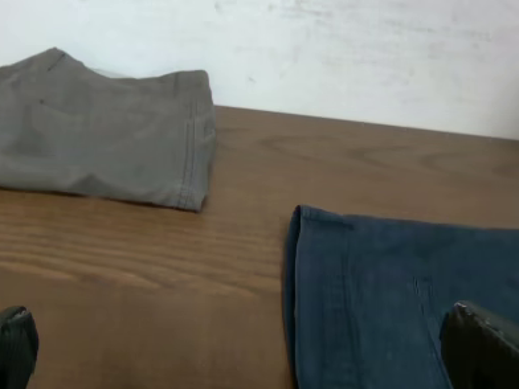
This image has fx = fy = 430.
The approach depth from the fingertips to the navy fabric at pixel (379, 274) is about 0.203 m.
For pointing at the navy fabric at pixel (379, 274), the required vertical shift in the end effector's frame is down.
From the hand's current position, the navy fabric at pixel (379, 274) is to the right.
